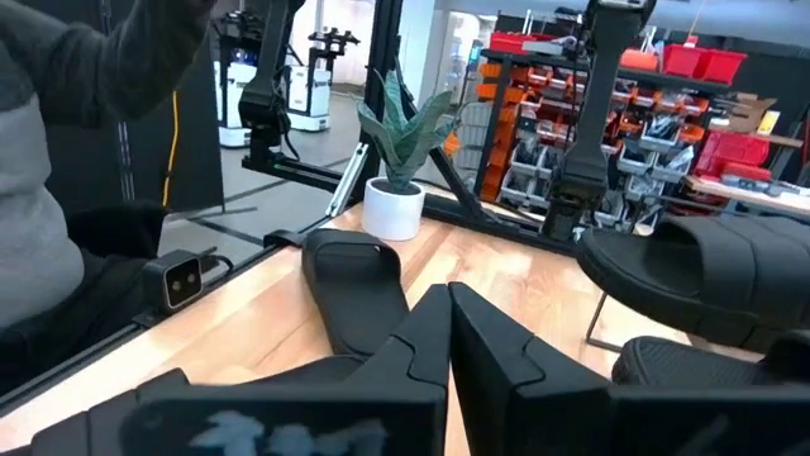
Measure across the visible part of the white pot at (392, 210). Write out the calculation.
Actual span ≈ 9.0 cm
Opposite edges: (363, 205), (421, 214)
Apparent span = sqrt((421 - 363)^2 + (214 - 205)^2) = 59 px
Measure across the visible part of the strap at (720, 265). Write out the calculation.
Actual span ≈ 6.2 cm
Opposite edges: (682, 217), (747, 300)
Apparent span = sqrt((747 - 682)^2 + (300 - 217)^2) = 105 px
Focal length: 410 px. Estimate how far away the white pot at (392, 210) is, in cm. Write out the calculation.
Distance = focal length * actual span / apparent span = 410 * 9.0 / 59 = 62.5 cm
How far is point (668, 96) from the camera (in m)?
1.802
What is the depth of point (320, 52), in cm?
365.5
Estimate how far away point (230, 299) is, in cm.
43.7
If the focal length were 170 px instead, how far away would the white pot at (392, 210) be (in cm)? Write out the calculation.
Distance = focal length * actual span / apparent span = 170 * 9.0 / 59 = 25.9 cm
